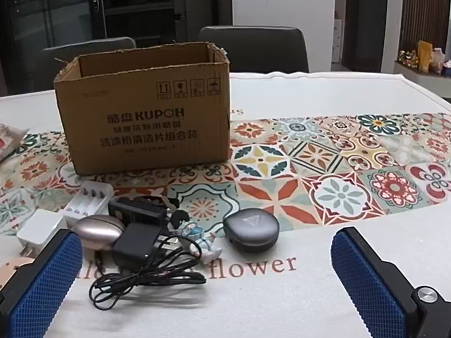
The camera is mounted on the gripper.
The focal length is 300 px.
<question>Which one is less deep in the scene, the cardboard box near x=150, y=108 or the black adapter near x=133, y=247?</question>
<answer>black adapter</answer>
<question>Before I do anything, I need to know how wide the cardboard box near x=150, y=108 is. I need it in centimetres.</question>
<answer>22.6</answer>
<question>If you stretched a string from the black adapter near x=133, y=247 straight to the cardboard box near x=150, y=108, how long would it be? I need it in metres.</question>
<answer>0.181</answer>
